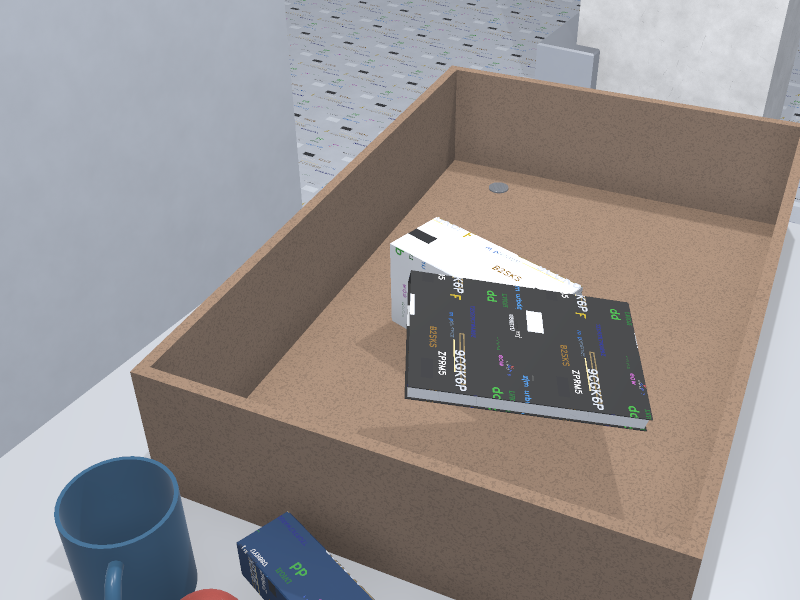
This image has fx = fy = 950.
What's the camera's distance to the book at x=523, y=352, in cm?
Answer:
71.4 centimetres
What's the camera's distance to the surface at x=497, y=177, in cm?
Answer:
113.3 centimetres
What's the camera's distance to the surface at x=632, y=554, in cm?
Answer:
55.8 centimetres
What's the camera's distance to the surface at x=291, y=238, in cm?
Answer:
82.9 centimetres
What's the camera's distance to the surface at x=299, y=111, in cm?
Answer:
285.8 centimetres
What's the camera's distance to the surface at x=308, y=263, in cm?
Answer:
87.1 centimetres
